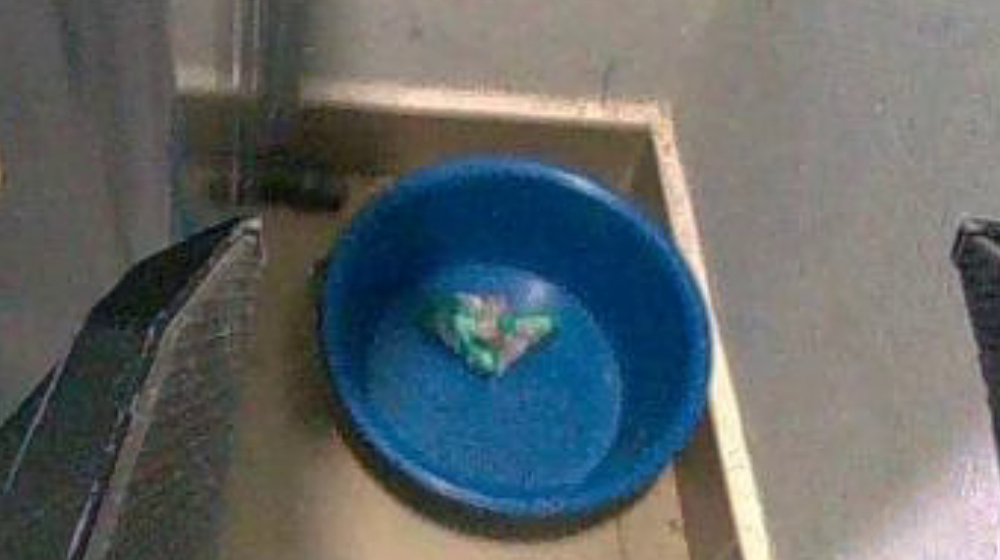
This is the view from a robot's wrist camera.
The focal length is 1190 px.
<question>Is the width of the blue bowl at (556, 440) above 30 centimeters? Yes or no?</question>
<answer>No</answer>
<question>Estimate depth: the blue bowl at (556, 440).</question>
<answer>Roughly 844 millimeters</answer>
